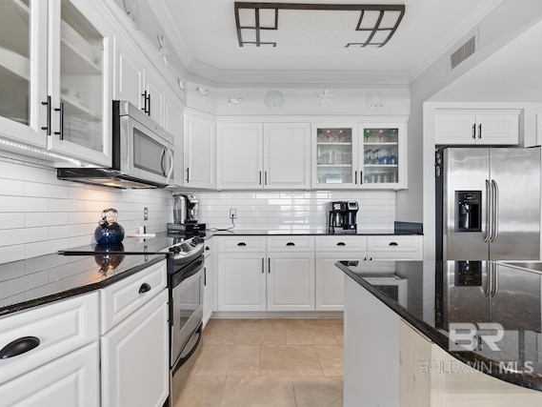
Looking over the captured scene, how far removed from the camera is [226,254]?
3.22 m

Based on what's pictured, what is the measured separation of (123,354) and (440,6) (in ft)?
9.70

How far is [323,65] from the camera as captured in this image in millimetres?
3253

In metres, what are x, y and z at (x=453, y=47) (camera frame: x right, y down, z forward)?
(1.58, -1.34, 2.65)

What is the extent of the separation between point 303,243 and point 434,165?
60.2 inches

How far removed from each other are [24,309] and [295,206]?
10.2ft

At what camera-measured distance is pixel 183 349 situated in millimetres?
2004

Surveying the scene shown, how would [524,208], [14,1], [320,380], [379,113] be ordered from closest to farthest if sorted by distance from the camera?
[14,1]
[320,380]
[524,208]
[379,113]

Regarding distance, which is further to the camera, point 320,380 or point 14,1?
point 320,380

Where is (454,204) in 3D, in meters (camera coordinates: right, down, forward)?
(1.77, 0.01, 2.96)

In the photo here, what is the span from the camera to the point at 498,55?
219cm

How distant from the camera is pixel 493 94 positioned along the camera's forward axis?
2935 mm

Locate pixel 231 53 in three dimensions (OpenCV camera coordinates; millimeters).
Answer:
(-384, -1468, 3030)

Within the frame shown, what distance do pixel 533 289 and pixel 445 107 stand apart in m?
2.65

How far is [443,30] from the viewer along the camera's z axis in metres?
2.59

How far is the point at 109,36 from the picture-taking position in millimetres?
1647

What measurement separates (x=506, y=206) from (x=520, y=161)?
0.45m

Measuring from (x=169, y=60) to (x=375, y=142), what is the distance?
2.32 metres

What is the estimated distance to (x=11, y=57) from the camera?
109 centimetres

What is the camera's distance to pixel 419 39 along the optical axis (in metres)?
2.75

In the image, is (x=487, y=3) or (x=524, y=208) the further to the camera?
(x=524, y=208)

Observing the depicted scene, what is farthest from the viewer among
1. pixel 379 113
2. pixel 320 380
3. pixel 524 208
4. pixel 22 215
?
pixel 379 113

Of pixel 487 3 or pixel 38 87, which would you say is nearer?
pixel 38 87
